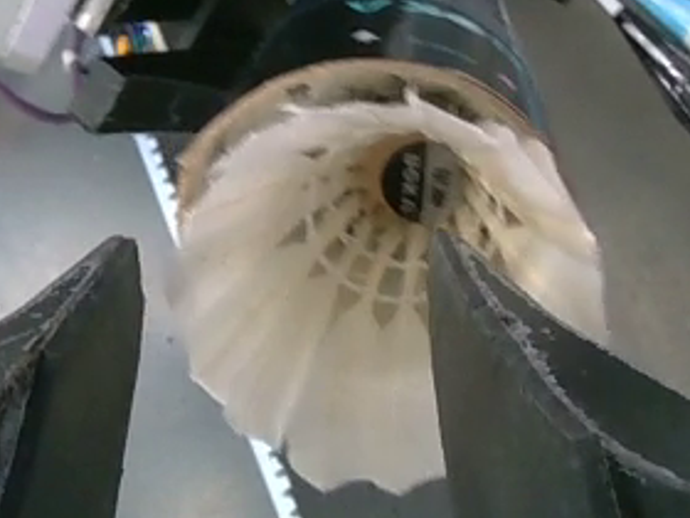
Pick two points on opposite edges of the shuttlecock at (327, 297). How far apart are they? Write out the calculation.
Physical size ≈ 6.9 cm
Edge pixels: (213, 395), (531, 126)
Size in the image = √((531 − 213)² + (395 − 126)²) = 417 px
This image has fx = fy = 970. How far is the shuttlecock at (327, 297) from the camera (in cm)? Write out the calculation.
Depth = focal length × physical size / size in the image = 970 × 6.9 / 417 = 16.1 cm
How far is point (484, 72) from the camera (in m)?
0.16
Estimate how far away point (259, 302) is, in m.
0.17
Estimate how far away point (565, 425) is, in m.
0.08
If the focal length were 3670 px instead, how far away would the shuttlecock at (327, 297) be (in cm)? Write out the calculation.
Depth = focal length × physical size / size in the image = 3670 × 6.9 / 417 = 60.7 cm
